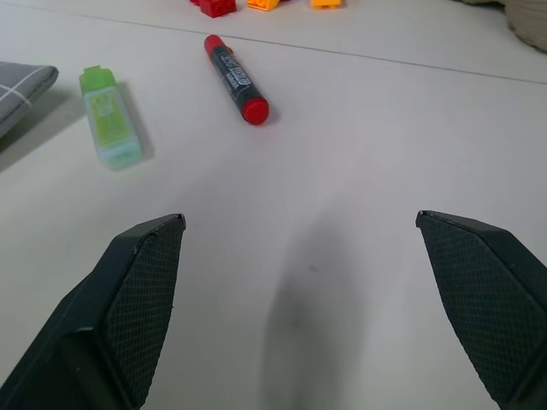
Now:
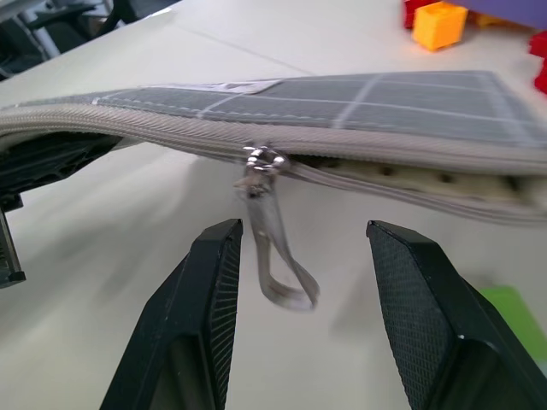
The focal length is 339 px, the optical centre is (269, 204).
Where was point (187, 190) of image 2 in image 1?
out of view
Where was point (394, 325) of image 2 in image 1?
on the gripper
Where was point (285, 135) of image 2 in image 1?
out of view
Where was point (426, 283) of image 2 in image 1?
on the gripper
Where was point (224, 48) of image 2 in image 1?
out of view
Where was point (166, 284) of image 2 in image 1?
on the gripper
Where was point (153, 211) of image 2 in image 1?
out of view
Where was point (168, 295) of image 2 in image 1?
on the gripper
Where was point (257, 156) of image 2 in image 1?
out of view
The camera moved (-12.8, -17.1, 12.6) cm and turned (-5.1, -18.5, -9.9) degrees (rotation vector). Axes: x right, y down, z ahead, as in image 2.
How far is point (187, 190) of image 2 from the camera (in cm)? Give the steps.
Same point in image 1: out of view, so can't triangulate
Depth: about 25.3 cm
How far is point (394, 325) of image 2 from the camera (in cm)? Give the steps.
Same point in image 1: it moves with the camera, so can't triangulate
Depth: about 8.1 cm
